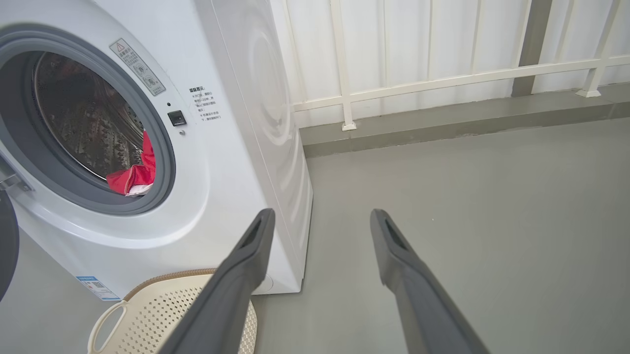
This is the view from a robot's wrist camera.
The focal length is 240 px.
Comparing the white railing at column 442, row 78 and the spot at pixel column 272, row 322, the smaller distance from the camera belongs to the spot at pixel column 272, row 322.
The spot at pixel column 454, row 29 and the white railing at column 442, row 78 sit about 20.4 cm from each other.
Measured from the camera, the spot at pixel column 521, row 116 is 102.1 cm away.
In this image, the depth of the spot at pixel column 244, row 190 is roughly 40.7 cm.
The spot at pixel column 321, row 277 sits 62.7 cm from the camera.
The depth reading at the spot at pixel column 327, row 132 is 127.2 cm.
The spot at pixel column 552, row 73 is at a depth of 111.8 cm.
